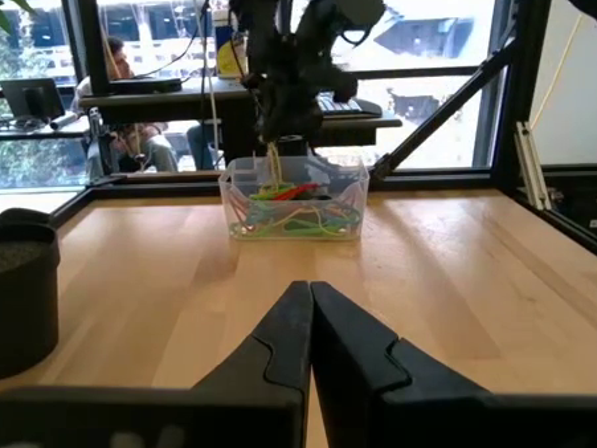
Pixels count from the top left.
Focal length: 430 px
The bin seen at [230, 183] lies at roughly 57 centimeters from the camera.
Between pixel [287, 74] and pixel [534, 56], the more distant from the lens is pixel [534, 56].
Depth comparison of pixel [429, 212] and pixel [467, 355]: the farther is pixel [429, 212].
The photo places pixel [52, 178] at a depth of 345 centimeters.
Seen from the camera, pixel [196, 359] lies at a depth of 35 centimeters.
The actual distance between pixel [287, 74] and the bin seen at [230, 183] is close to 16 centimeters.
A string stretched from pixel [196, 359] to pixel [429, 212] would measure 44 centimeters.
